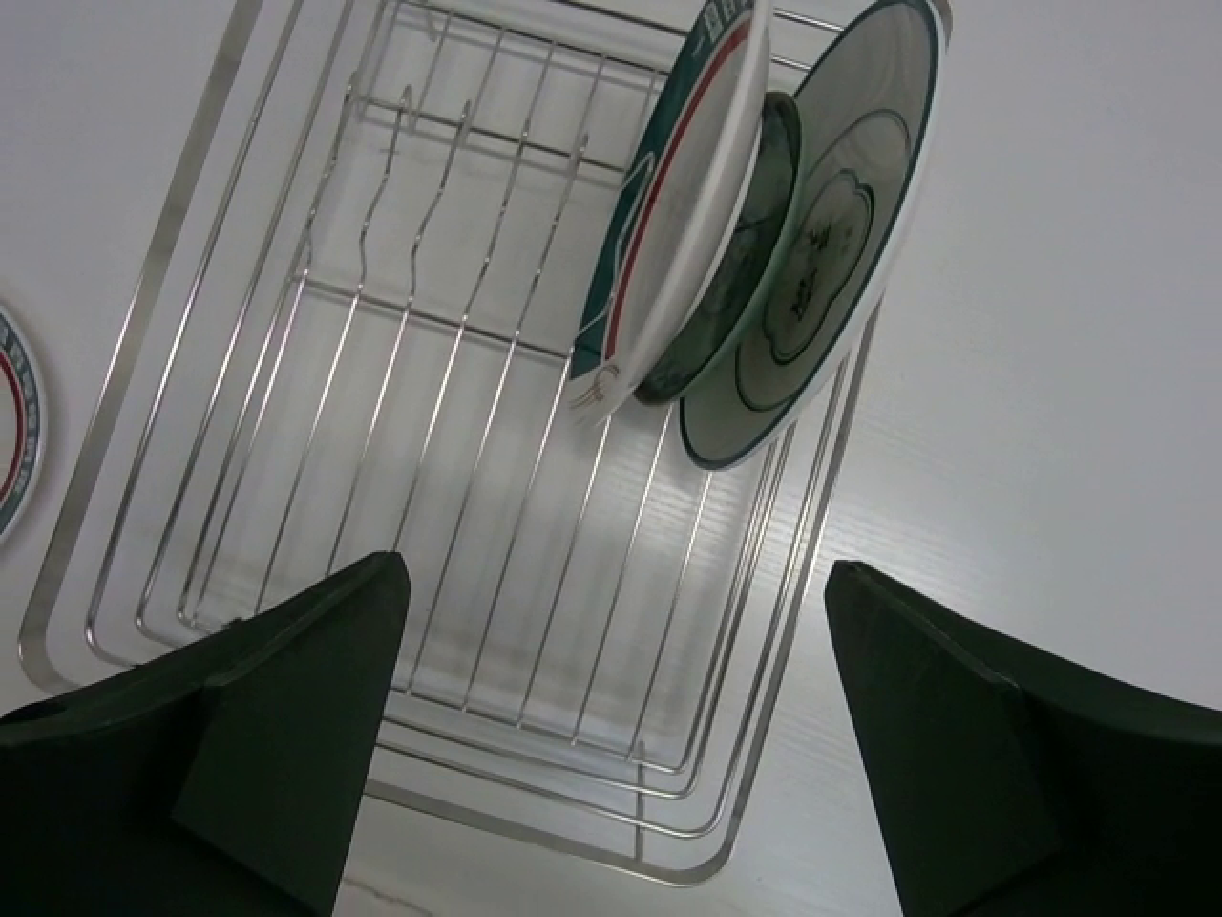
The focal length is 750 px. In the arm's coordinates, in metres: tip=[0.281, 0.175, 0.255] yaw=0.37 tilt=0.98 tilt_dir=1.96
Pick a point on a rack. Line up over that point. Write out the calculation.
Rack: at (340, 363)
Spot straight below the gripper: (628, 566)
Error right in the image ≈ -0.163 m
Error up in the image ≈ 0.114 m
Image right, in the arm's axes = (cos(yaw), sin(yaw)) = (cos(0.37), sin(0.37)) = (0.932, 0.362)
Image up, in the arm's axes = (-sin(yaw), cos(yaw)) = (-0.362, 0.932)
Move = error right × image right + error up × image up = -0.163 × (0.932, 0.362) + 0.114 × (-0.362, 0.932) = (-0.193, 0.047) m
New position = tip + move = (0.281, 0.175) + (-0.193, 0.047) = (0.088, 0.222) m
Distance to move = √((-0.193)² + 0.047²) = 0.199 m
Lined up to begin with (within 0.02 m)? 0.199 ≥ 0.02, so no
